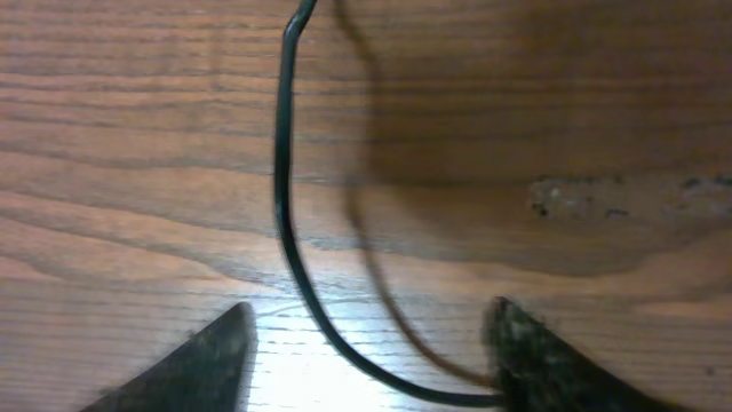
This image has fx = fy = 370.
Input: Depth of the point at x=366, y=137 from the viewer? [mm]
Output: 148
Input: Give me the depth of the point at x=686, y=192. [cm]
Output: 13.7
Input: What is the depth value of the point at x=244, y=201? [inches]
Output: 6.1
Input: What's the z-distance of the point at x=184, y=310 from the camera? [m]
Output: 0.160
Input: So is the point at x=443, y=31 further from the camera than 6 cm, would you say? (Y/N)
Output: Y
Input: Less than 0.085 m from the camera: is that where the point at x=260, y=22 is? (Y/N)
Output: N
